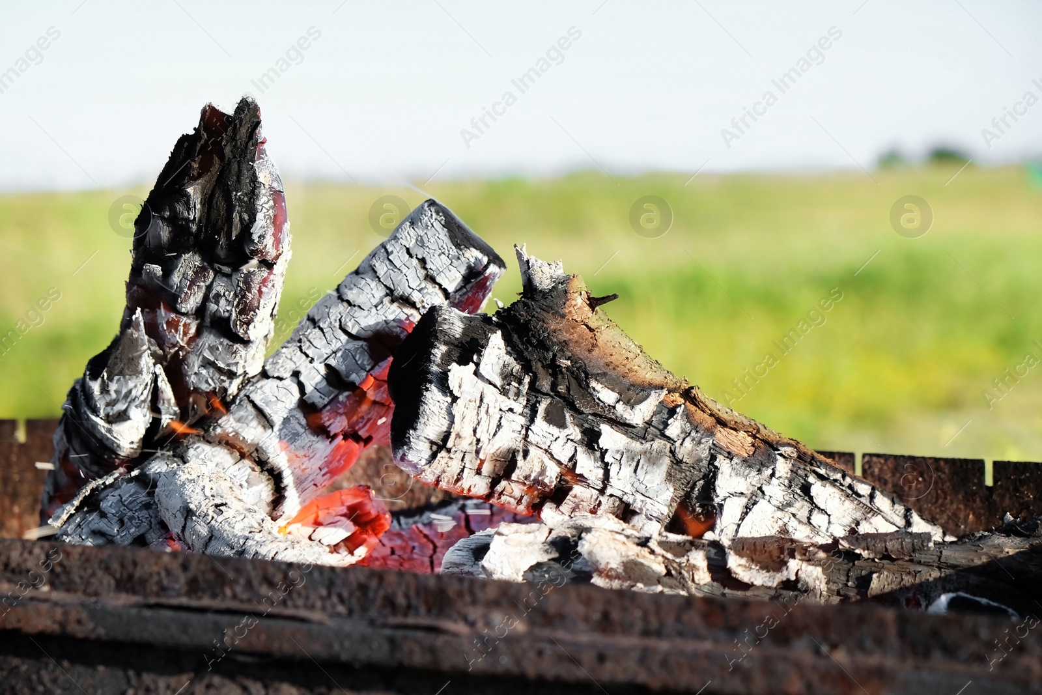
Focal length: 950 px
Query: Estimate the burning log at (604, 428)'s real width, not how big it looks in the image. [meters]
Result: ~0.080m
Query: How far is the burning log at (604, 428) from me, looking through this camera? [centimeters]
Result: ~41.3cm
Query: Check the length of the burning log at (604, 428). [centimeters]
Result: ~25.0cm
